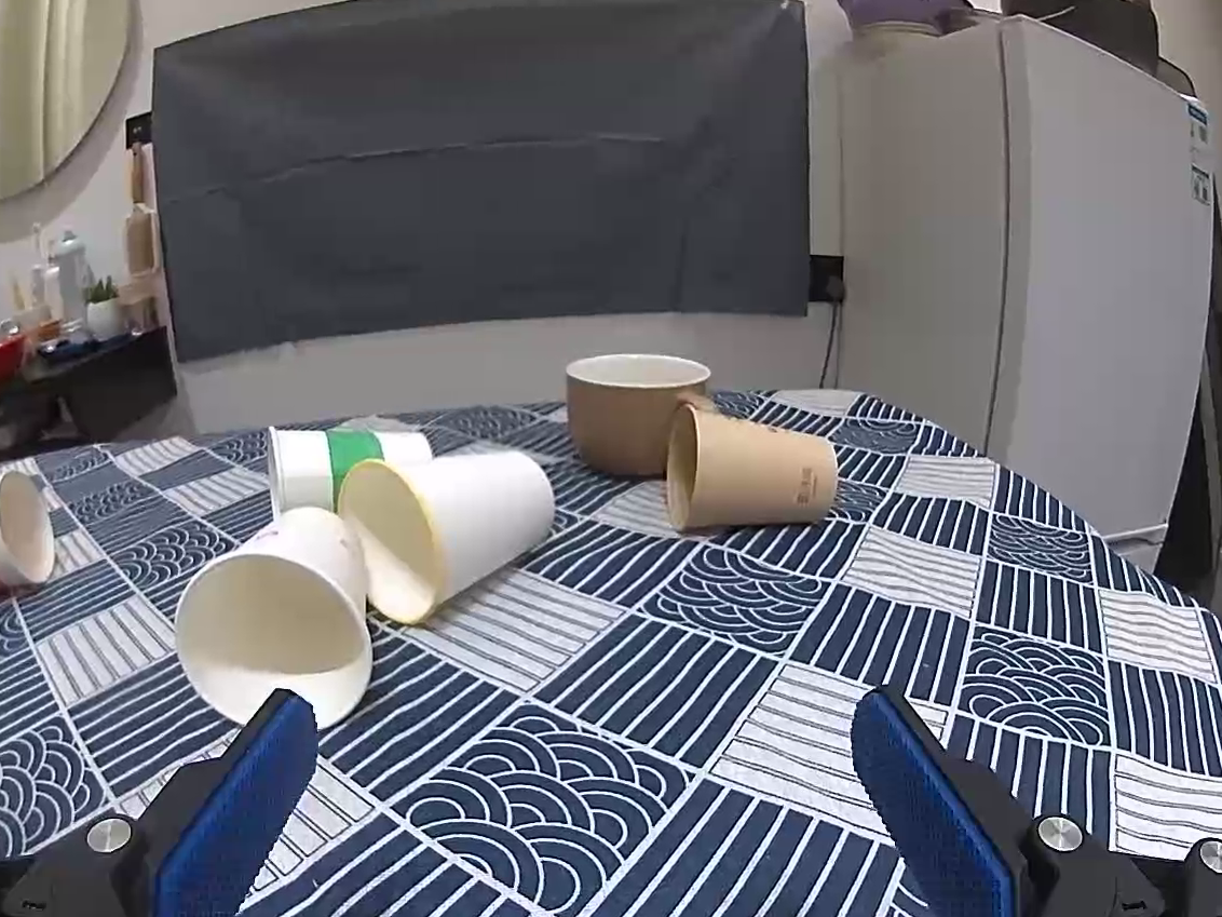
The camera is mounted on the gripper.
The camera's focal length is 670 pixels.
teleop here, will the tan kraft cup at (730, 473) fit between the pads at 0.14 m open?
Yes
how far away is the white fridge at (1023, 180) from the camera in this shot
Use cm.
Around 59.5 cm.
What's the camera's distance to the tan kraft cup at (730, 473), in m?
Somewhere near 0.346 m.
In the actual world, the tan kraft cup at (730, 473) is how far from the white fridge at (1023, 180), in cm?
Approximately 64.5 cm.
